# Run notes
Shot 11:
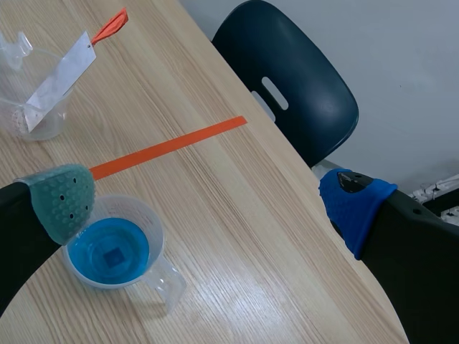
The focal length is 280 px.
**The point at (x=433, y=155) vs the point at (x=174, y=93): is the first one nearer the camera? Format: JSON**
{"value": false}

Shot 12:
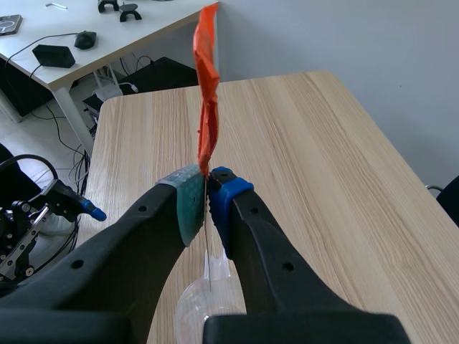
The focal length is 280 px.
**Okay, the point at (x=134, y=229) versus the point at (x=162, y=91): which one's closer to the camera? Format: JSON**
{"value": "point at (x=134, y=229)"}

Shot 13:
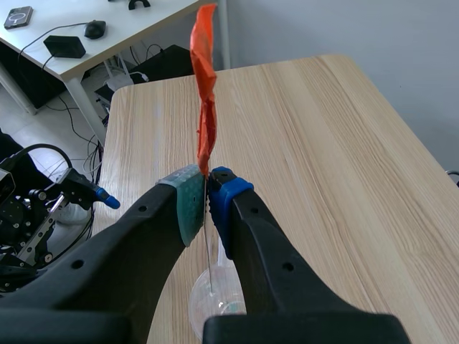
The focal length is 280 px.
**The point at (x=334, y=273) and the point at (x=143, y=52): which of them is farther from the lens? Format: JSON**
{"value": "point at (x=143, y=52)"}

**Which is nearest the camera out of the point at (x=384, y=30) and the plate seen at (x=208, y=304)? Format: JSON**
{"value": "plate seen at (x=208, y=304)"}

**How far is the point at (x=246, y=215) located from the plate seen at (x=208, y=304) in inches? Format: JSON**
{"value_in": 12.3}

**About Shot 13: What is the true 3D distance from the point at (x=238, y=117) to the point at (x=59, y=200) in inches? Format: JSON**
{"value_in": 14.5}

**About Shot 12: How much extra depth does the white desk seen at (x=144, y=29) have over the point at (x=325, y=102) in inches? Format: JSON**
{"value_in": 12.8}

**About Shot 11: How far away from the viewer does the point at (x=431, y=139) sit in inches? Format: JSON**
{"value_in": 54.1}

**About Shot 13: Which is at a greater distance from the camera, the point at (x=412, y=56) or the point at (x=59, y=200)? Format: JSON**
{"value": "point at (x=412, y=56)"}

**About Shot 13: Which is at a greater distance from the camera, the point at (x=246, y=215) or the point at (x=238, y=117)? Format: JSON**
{"value": "point at (x=238, y=117)"}

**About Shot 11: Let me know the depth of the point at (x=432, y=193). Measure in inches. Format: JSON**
{"value_in": 60.3}

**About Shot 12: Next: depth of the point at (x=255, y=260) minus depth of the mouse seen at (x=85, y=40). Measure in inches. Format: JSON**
{"value_in": -32.2}

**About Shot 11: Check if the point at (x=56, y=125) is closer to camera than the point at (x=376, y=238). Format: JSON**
{"value": false}

